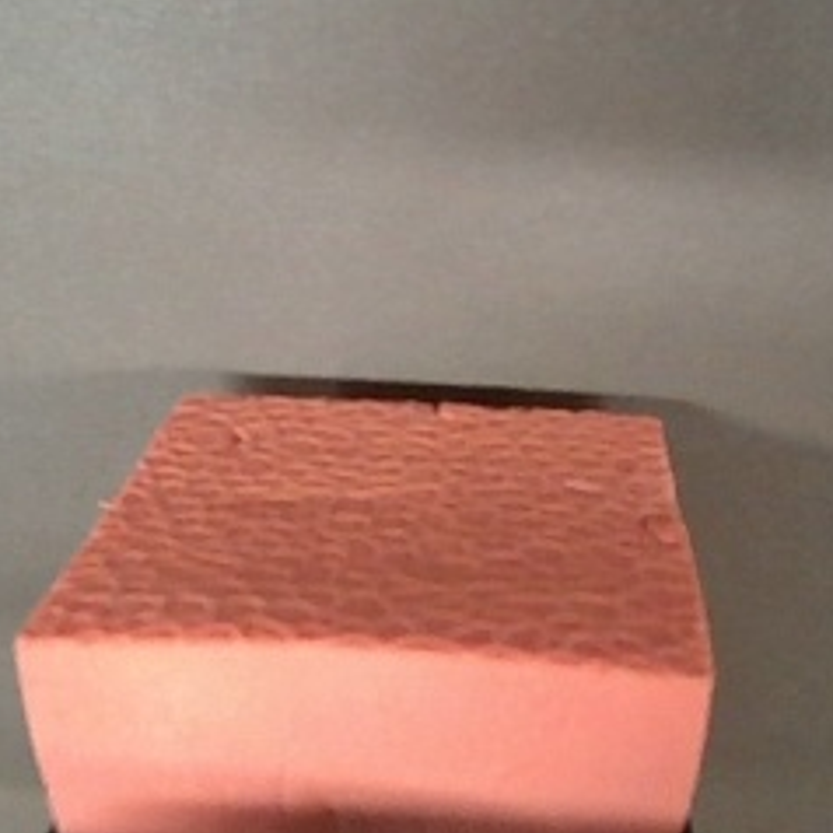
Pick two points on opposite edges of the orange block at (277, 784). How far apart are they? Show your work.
Actual size ≈ 5.7 cm
Endpoints: (47, 784), (691, 784)
Size in pixels = 691 - 47 = 644 px
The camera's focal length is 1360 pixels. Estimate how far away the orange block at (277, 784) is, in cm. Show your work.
Depth = focal length * actual size / size in pixels = 1360 * 5.7 / 644 = 12.0 cm
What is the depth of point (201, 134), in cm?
17.0
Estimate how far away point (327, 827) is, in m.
0.121
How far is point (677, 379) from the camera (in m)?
0.175
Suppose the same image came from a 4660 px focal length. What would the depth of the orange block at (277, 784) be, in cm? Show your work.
Depth = focal length * actual size / size in pixels = 4660 * 5.7 / 644 = 41.2 cm
